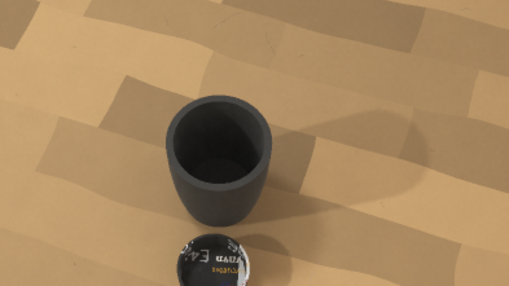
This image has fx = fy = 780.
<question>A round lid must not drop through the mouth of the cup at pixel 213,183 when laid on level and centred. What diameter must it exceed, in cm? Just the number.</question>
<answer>4.9</answer>
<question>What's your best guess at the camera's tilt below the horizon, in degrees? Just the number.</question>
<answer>64</answer>
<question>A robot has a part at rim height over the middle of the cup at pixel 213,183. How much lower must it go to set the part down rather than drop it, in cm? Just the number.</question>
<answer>6.4</answer>
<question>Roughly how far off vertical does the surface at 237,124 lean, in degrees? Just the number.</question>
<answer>2</answer>
